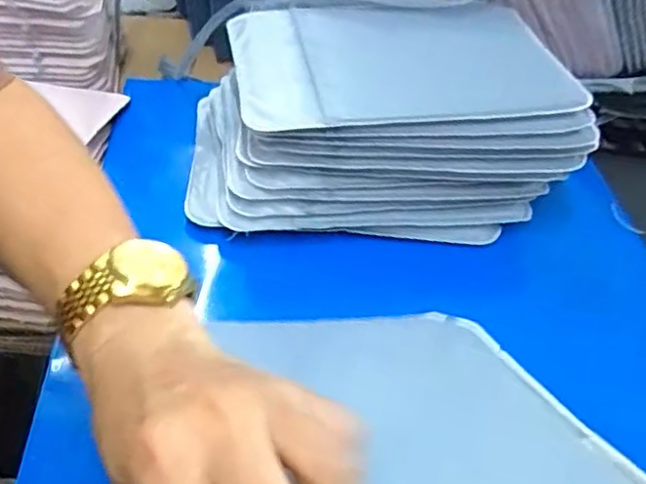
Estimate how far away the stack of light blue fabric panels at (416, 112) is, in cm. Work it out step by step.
Endpoints: (196, 112), (599, 135)
Real span ≈ 41.5 cm
Span in the image = sqrt((599 - 196)^2 + (135 - 112)^2) = 404 px
Focal length ≈ 630 px
Depth = focal length * real span / span in the image = 630 * 41.5 / 404 = 64.7 cm
